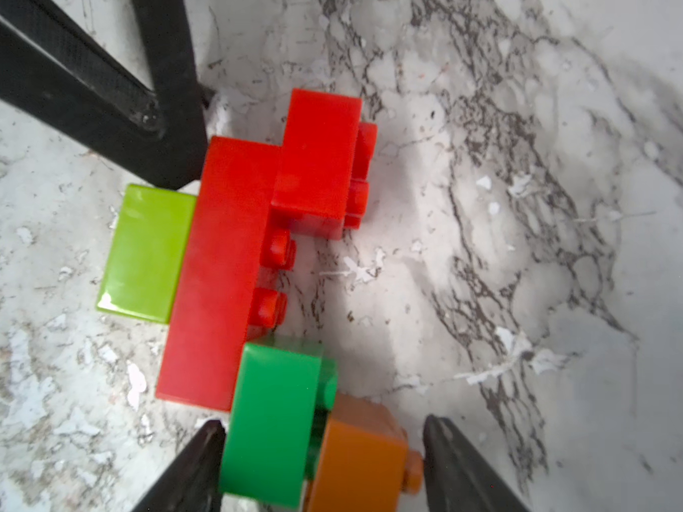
**Question:** For alignment with the lime green brick seen at 139,285, would you move the gripper left or right?
**Answer:** left

**Question:** Is the orange brick seen at 370,467 on the left or right of the gripper as seen in the photo?
**Answer:** right

**Question:** How far does the hand have to reach forward to get level with the lime green brick seen at 139,285?
**Answer:** 1.0cm

